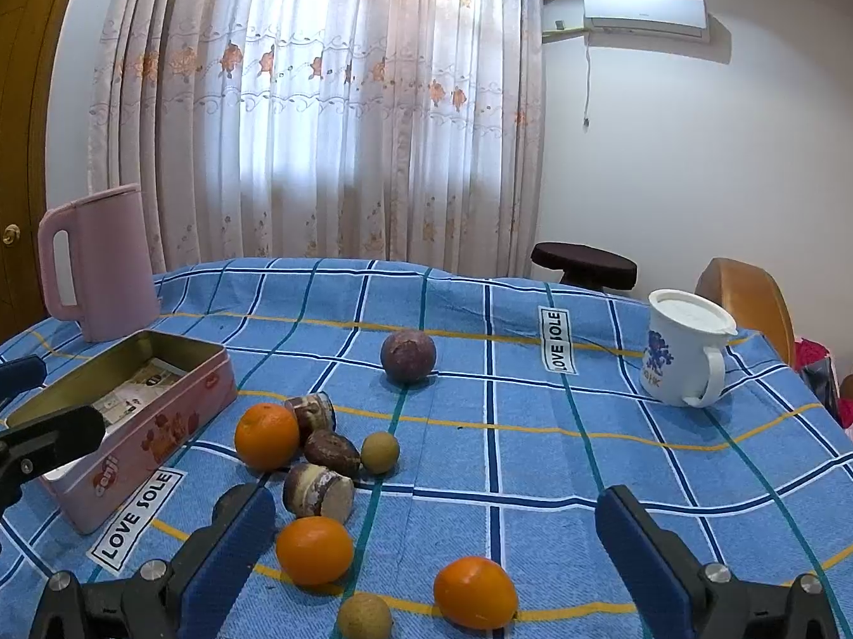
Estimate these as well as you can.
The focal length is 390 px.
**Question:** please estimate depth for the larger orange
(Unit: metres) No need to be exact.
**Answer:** ~0.23m.

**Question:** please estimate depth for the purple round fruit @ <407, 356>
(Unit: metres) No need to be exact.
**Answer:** ~0.34m.

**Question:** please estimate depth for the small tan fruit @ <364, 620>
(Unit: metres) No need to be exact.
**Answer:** ~0.14m.

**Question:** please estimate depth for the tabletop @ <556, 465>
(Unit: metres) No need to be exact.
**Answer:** ~0.26m.

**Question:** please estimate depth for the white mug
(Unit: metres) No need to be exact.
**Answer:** ~0.31m.

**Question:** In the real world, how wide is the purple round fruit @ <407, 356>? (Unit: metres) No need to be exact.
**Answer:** ~0.05m.

